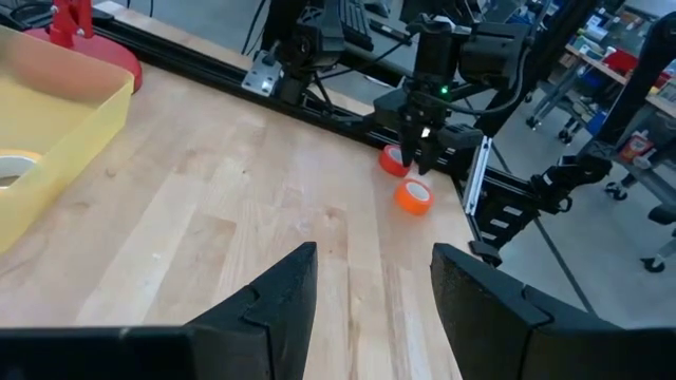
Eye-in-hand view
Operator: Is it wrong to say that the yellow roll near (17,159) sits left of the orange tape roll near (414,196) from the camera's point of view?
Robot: no
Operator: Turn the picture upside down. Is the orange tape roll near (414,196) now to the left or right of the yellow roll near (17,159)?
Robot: left
